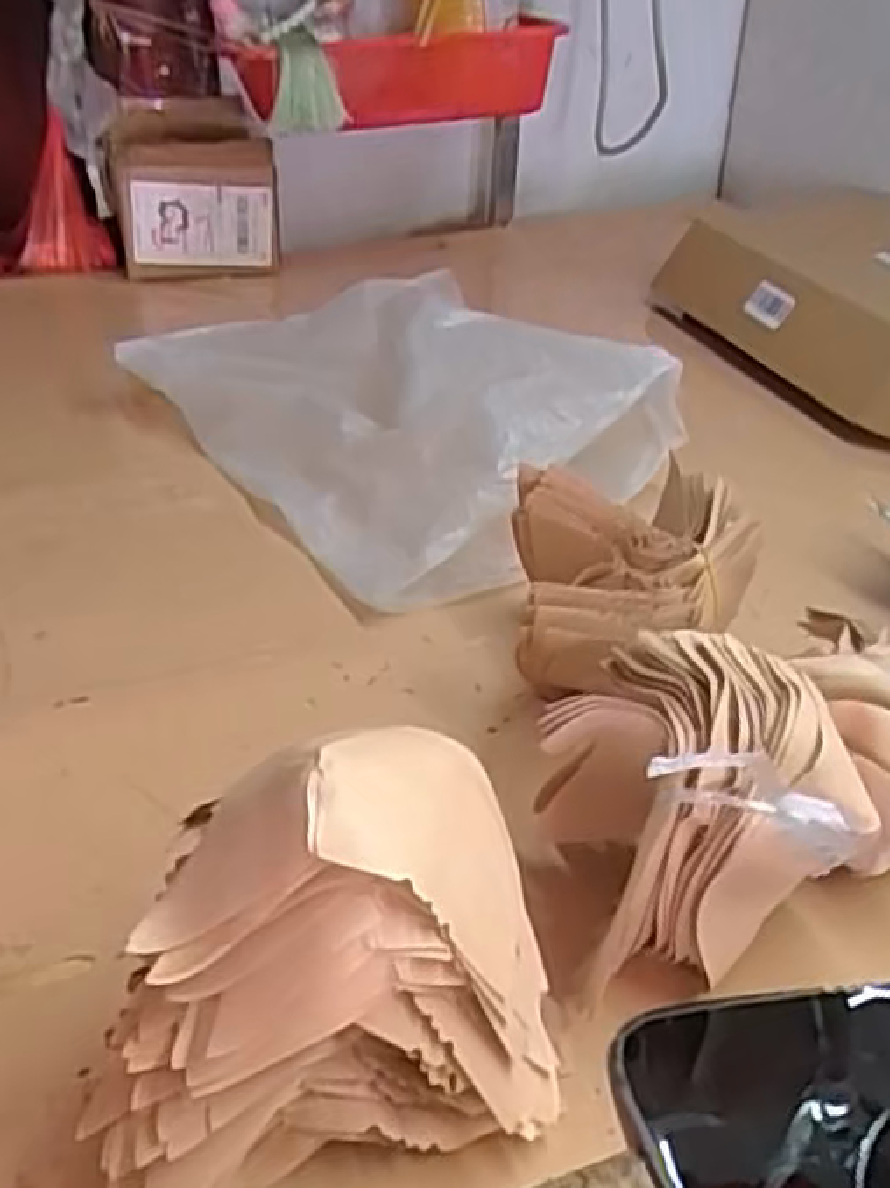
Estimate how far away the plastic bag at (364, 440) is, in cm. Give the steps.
Opposite edges: (223, 476), (680, 361)
Actual size ≈ 34.1 cm
Size in the image = √((680 − 223)² + (476 − 361)²) = 471 px
Focal length ≈ 1120 px
Distance = focal length × actual size ÷ size in the image = 1120 × 34.1 ÷ 471 = 81.1 cm
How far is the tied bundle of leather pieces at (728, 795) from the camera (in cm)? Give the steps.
Opposite edges: (706, 632), (709, 987)
Actual size ≈ 14.6 cm
Size in the image = √((709 − 706)² + (987 − 632)²) = 355 px
Distance = focal length × actual size ÷ size in the image = 1120 × 14.6 ÷ 355 = 46.1 cm
